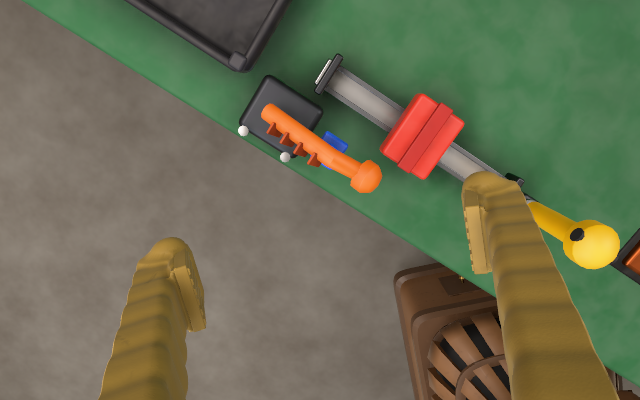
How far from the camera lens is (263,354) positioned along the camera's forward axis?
1.539 metres

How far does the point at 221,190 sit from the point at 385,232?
54.8 cm

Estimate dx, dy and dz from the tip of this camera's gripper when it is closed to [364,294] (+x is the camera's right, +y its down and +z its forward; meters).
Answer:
(0.147, 0.301, 1.251)

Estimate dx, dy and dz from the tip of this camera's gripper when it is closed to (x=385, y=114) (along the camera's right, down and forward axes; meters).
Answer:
(0.075, -0.125, 0.294)

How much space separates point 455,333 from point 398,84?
0.760 metres

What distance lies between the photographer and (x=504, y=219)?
171 mm

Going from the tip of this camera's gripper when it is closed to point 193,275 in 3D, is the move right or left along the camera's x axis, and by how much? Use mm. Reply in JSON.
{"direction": "left", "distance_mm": 67}

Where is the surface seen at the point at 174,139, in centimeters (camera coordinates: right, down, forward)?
(-45.0, -18.7, 134.8)

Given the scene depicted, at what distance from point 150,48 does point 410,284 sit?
41.03 inches

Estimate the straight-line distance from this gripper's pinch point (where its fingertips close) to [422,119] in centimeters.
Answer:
30.9

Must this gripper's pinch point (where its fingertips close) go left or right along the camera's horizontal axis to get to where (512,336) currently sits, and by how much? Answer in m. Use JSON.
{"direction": "right", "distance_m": 0.041}

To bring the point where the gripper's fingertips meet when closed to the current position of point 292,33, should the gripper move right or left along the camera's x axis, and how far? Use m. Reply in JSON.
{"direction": "left", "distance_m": 0.038}

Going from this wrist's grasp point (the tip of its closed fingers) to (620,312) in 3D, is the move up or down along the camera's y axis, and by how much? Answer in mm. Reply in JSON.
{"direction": "down", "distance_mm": 138}

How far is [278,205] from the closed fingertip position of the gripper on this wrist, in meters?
1.178

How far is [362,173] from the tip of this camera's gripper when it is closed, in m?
0.236

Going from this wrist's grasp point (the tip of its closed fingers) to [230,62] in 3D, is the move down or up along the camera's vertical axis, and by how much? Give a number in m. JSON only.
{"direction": "up", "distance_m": 0.172}

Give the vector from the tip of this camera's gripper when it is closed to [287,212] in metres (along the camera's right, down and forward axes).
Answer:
(-0.110, 0.019, 1.176)

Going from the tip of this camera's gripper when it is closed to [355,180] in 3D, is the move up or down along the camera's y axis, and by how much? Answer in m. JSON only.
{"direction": "up", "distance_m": 0.042}

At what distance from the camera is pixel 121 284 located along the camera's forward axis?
146.8 centimetres

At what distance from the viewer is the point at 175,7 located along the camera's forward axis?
0.508 metres
